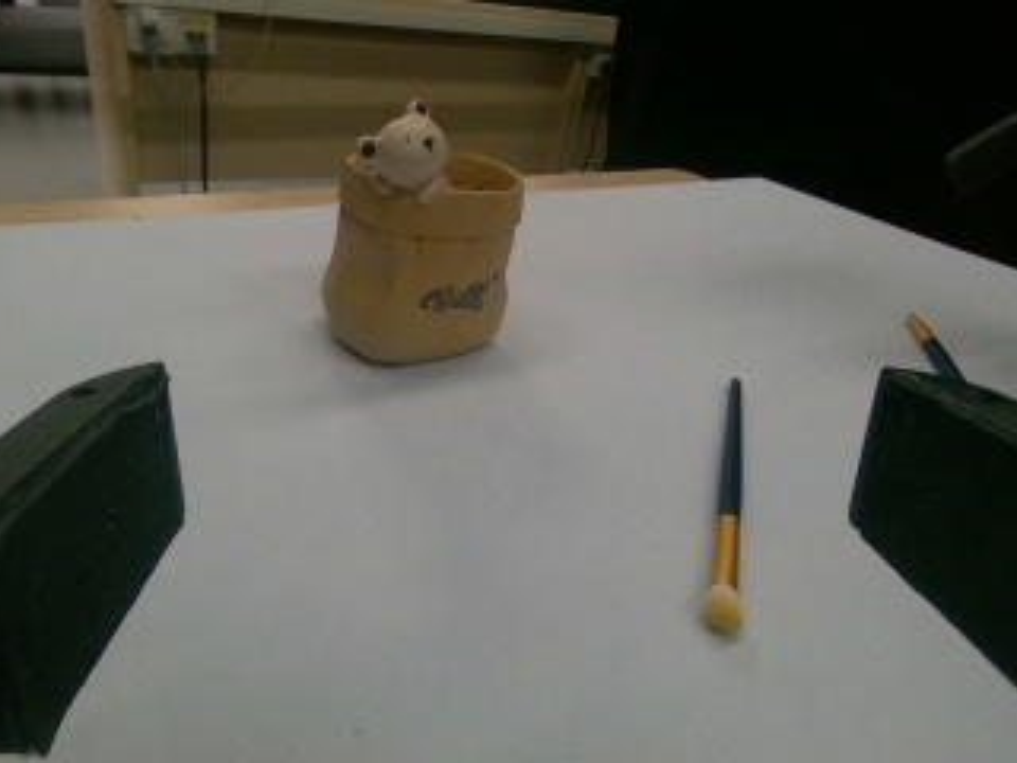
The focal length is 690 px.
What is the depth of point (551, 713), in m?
0.169
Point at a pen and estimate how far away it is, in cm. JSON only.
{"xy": [932, 351], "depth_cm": 37.6}
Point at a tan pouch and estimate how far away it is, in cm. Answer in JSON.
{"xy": [414, 278], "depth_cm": 27.8}
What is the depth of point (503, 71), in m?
1.781
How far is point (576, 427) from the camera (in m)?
0.279
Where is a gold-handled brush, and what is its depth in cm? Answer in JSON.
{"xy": [723, 611], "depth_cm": 19.5}
